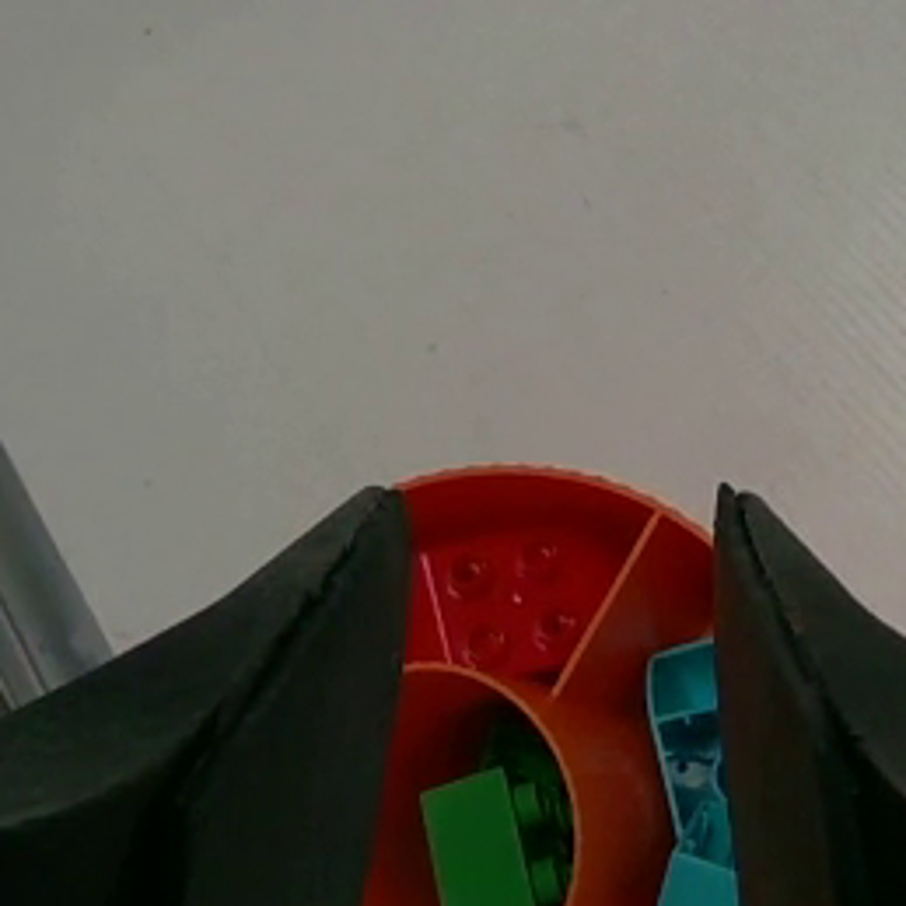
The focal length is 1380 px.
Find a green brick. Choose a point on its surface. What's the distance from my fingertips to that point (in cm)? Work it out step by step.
Where the fingertips would meet: pixel (558, 522), depth ≈ 14.9 cm
Green brick: pixel (487, 900), depth ≈ 26.7 cm
Ahead = object depth - fingertip depth = 26.7 - 14.9 = 11.8 cm
Right of the fingertips ≈ -1.9 cm
Down from the fingertips ≈ 8.7 cm
Distance = √(ahead² + right² + down²) = √(11.8² + (-1.9)² + 8.7²) = 14.8 cm
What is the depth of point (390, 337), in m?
0.414
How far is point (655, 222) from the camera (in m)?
0.397
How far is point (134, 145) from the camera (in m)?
0.468
